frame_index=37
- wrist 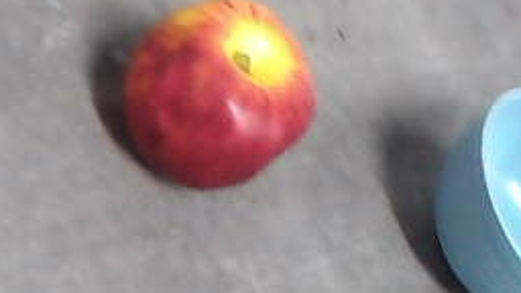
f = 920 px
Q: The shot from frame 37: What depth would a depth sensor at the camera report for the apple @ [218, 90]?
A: 357 mm
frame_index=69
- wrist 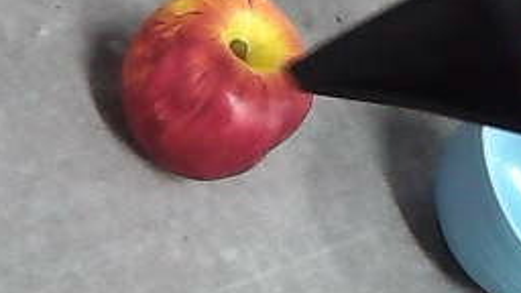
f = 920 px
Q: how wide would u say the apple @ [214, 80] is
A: 79 mm
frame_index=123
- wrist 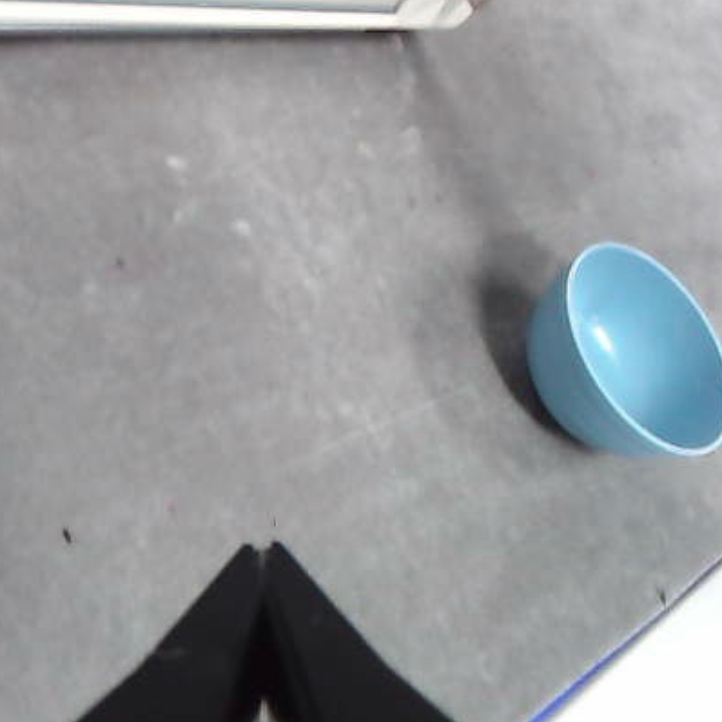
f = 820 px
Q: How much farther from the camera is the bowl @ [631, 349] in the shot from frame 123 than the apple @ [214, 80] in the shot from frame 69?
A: 143 mm
